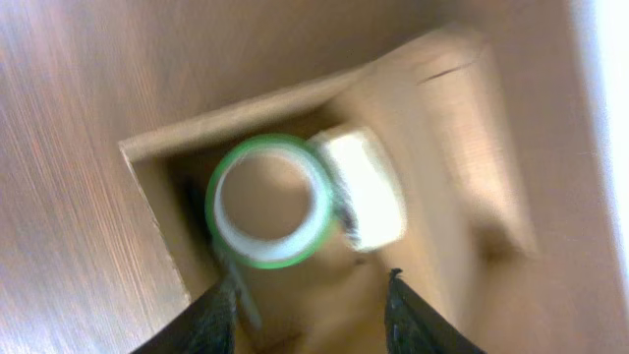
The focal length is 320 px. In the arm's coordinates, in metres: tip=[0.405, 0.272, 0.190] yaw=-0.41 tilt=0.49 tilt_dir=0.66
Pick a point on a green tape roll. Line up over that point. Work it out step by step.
Green tape roll: pixel (267, 255)
Going straight down, the gripper lands at: (257, 214)
Offset right in the image ≈ 0.006 m
Offset up in the image ≈ -0.028 m
Image right, in the arm's axes = (cos(yaw), sin(yaw)) = (cos(-0.41), sin(-0.41)) = (0.917, -0.399)
Image up, in the arm's axes = (-sin(yaw), cos(yaw)) = (0.399, 0.917)
Move = offset right × image right + offset up × image up = 0.006 × (0.917, -0.399) + (-0.028) × (0.399, 0.917) = (-0.006, -0.028) m
Target = tip + move = (0.405, 0.272) + (-0.006, -0.028) = (0.399, 0.244) m
Distance to move = √((-0.006)² + (-0.028)²) = 0.029 m
Lined up to begin with (within 0.02 m)? 0.029 ≥ 0.02, so no
